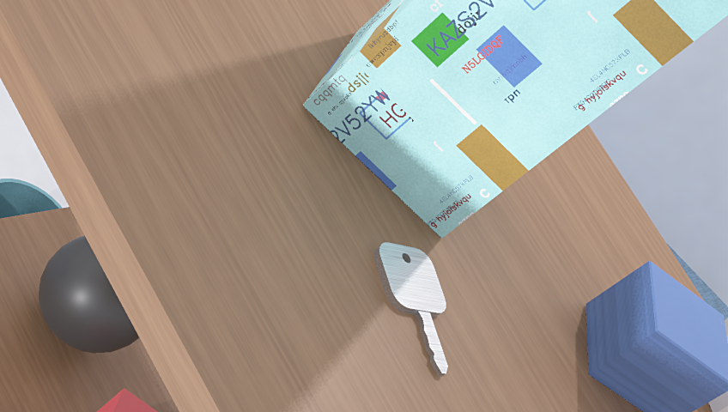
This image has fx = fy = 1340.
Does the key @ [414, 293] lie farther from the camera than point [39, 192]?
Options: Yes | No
No
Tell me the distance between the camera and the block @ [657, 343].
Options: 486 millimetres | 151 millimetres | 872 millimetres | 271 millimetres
486 millimetres
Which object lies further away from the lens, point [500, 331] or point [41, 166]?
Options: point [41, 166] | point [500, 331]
point [41, 166]
